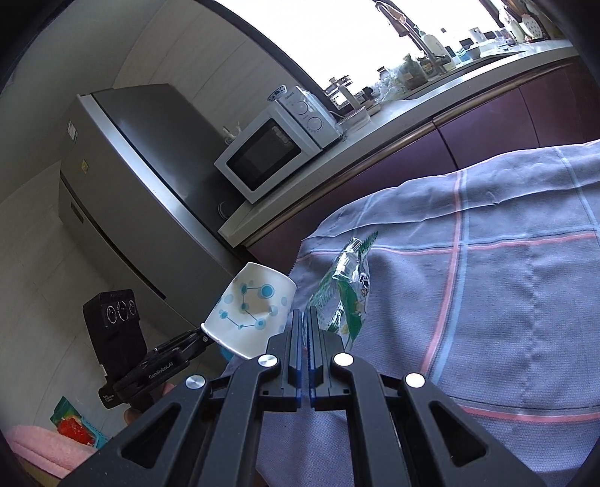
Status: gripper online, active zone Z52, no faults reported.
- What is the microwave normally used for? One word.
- Heating
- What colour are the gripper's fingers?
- The gripper's fingers are black.
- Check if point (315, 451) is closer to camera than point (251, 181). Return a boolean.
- True
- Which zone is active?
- Zone Z52
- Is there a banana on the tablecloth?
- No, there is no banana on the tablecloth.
